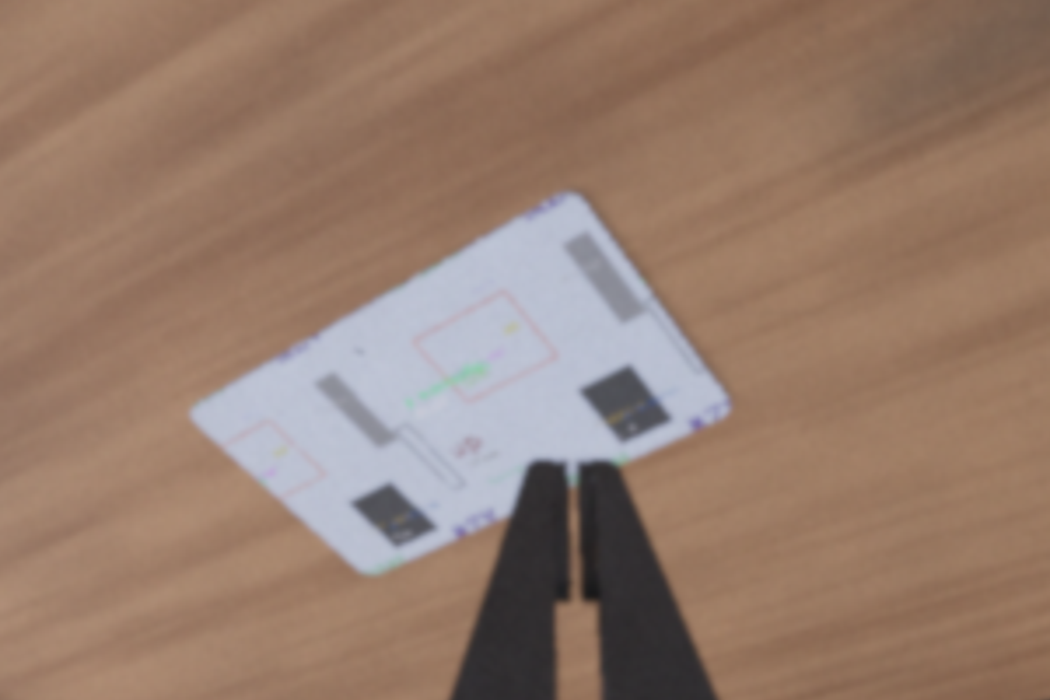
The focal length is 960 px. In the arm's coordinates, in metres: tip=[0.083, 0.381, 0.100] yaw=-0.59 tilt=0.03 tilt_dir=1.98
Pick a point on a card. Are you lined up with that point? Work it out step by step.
Card: at (467, 390)
Going straight down, the gripper lands at: (572, 319)
Offset right in the picture ≈ -0.018 m
Offset up in the picture ≈ -0.016 m
Picture right, in the arm's axes = (cos(yaw), sin(yaw)) = (cos(-0.59), sin(-0.59)) = (0.831, -0.556)
Picture up, in the arm's axes = (-sin(yaw), cos(yaw)) = (0.556, 0.831)
Move = offset right × picture right + offset up × picture up = -0.018 × (0.831, -0.556) + (-0.016) × (0.556, 0.831) = (-0.024, -0.003) m
Goal = tip + move = (0.083, 0.381) + (-0.024, -0.003) = (0.059, 0.378) m
Length of the move = √((-0.024)² + (-0.003)²) = 0.024 m
Lined up (within 0.02 m)? 0.024 ≥ 0.02, so no
